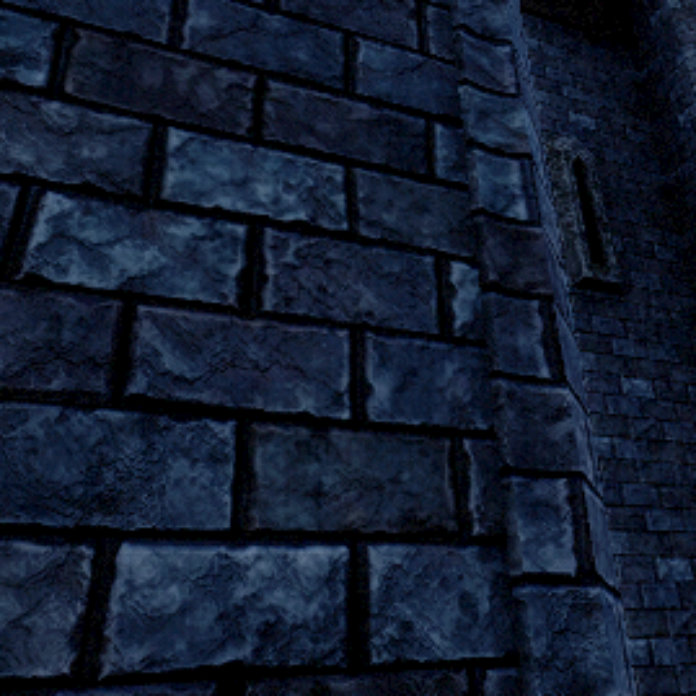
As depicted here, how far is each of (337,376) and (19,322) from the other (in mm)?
505

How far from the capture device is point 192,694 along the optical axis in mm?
1219

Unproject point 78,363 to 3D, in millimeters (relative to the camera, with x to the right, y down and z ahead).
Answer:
(-399, 14, 1347)

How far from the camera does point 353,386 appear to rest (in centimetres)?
148

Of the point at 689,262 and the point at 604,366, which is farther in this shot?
the point at 689,262

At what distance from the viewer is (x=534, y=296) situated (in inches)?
67.0

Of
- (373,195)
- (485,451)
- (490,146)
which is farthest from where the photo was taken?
(490,146)

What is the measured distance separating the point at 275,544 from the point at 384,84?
40.5 inches

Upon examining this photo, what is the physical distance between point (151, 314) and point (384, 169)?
59 centimetres

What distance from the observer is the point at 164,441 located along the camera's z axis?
1.34 metres

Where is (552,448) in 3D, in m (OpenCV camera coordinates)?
(0.39, 0.19, 1.56)

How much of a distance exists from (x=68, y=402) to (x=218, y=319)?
0.27 m

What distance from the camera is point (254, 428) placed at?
1.40 meters

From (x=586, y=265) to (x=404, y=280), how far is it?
602cm

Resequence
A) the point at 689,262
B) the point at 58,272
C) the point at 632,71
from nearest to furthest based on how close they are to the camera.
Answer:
the point at 58,272 < the point at 689,262 < the point at 632,71

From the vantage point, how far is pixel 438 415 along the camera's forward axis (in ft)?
4.98

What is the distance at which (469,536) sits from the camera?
1.44 m

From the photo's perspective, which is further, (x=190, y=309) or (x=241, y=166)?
(x=241, y=166)

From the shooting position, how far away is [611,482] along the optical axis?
21.3ft

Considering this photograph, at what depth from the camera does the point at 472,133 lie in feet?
6.00

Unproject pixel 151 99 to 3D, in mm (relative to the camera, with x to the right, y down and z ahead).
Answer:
(-364, -477, 1590)

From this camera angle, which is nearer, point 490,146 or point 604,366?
point 490,146

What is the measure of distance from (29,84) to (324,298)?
64 centimetres
